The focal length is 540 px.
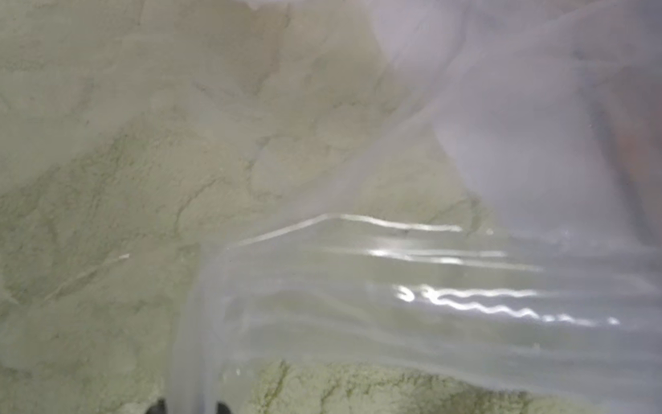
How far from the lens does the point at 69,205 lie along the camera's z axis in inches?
6.64

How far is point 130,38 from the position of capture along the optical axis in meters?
0.193

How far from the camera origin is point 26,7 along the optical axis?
17.9cm

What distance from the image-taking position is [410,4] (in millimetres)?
265

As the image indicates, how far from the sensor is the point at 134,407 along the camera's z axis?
17.6cm

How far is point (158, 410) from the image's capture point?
9.2cm

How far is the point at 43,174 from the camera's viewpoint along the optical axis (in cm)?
16.8
